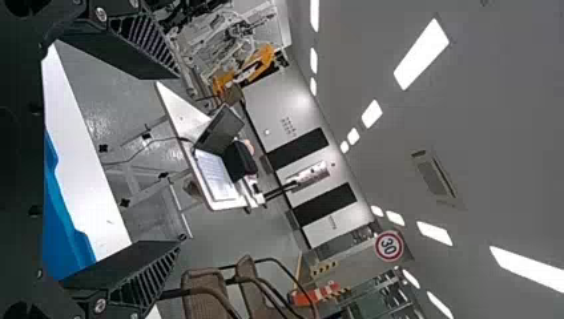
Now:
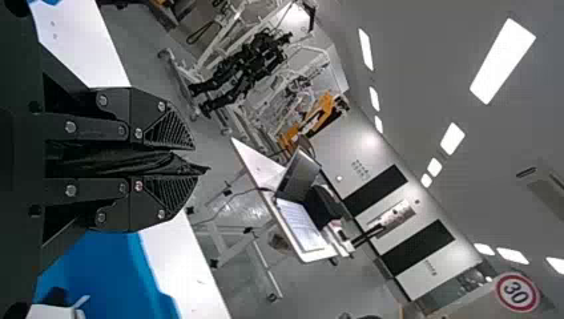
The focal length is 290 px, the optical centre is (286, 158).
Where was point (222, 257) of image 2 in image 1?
[134, 198]
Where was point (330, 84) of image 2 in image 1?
[273, 36]
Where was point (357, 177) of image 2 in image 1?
[284, 134]
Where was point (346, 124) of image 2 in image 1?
[282, 80]
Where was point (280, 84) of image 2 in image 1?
[220, 24]
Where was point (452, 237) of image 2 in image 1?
[355, 198]
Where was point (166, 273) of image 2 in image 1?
[80, 213]
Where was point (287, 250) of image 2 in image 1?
[201, 197]
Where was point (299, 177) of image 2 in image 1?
[221, 132]
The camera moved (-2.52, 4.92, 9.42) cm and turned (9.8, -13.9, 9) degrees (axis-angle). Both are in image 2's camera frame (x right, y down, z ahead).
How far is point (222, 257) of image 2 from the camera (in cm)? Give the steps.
In image 1: (134, 198)
Lens distortion: small
With the camera's turn undone = (134, 198) rotated by (-9.8, 13.9, -9) degrees = (222, 262)
Disparity in y = 262 − 257 = 5 px, too small to triangulate
Depth ≈ 120.7 cm
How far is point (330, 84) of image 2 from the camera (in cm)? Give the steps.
In image 1: (273, 36)
Lens distortion: small
With the camera's turn undone = (273, 36) rotated by (-9.8, 13.9, -9) degrees = (328, 88)
Disparity in y = 88 − 84 = 4 px, too small to triangulate
Depth ≈ 684.2 cm
